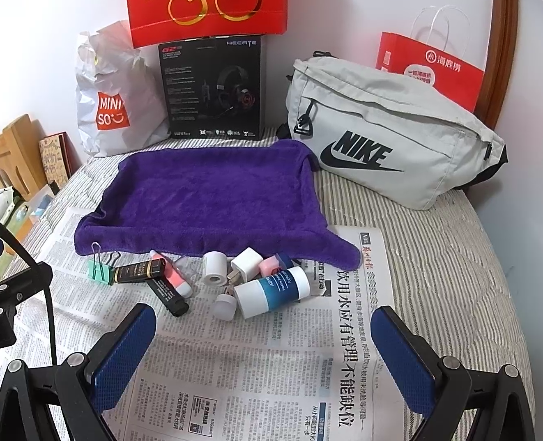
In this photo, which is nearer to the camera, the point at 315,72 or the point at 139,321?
the point at 139,321

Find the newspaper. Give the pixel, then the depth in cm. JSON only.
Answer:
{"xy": [242, 398], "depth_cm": 19.2}

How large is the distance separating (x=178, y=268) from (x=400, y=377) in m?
0.281

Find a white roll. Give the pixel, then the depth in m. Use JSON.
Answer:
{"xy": [215, 269], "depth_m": 0.271}

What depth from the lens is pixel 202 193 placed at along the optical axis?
39.7 cm

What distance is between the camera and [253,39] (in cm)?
37.8

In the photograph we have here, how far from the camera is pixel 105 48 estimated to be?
0.306 metres

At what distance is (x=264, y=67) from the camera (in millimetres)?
462

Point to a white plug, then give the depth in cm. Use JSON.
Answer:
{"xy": [246, 263], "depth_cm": 28.0}

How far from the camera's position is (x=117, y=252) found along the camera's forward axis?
0.314 metres

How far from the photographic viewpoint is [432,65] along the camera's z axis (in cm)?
35.4

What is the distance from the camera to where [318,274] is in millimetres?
300

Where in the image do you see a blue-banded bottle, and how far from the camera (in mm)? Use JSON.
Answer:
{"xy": [272, 288], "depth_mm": 248}

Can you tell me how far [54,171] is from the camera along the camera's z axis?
672 mm

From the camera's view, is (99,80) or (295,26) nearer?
(99,80)

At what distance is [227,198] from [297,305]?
0.656 feet

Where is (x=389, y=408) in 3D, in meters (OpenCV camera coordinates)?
(0.121, 0.185, 0.180)

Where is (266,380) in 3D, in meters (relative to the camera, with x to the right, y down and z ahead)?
(-0.004, 0.152, 0.205)

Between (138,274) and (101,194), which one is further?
(101,194)

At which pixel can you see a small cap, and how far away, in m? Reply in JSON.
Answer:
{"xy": [226, 306], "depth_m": 0.250}

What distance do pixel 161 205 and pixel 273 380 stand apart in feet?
0.989

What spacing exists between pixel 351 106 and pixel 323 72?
7.5 centimetres
